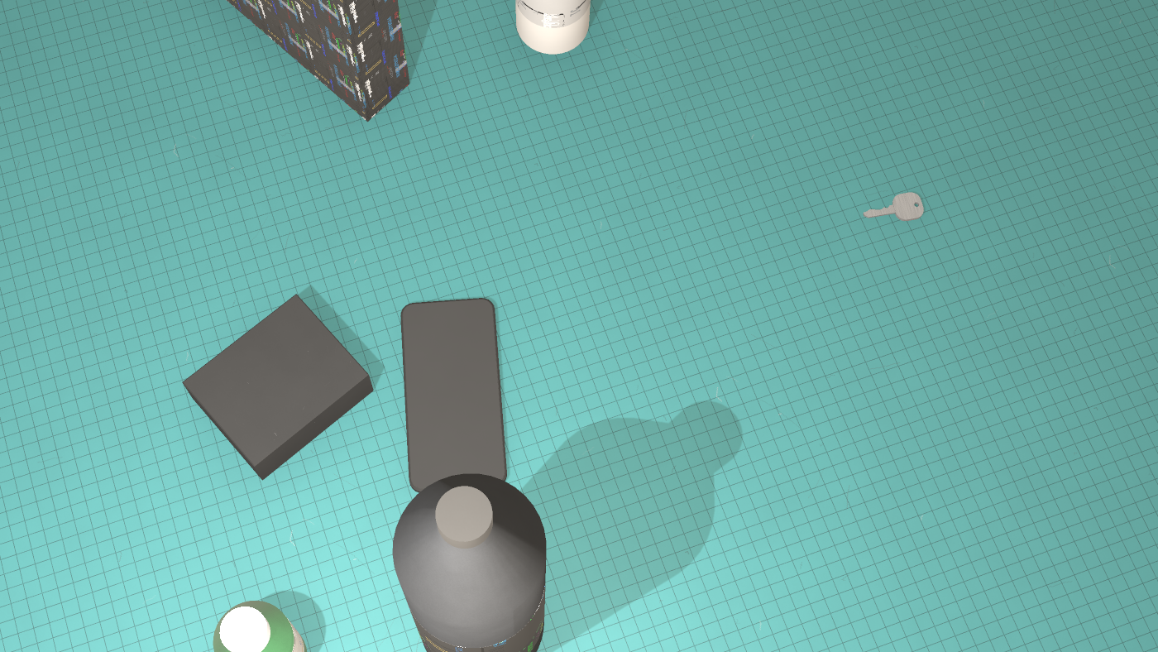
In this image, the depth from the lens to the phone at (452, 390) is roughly 1169 millimeters.
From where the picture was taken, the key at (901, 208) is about 1239 millimeters away.
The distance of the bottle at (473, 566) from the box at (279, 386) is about 337 millimeters.
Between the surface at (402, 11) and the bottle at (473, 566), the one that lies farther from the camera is the surface at (402, 11).
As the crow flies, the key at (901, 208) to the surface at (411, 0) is 434 millimeters.
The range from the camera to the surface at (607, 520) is 1145 millimeters.
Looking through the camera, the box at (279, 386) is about 1135 millimeters away.
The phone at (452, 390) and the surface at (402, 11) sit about 336 millimeters from each other.
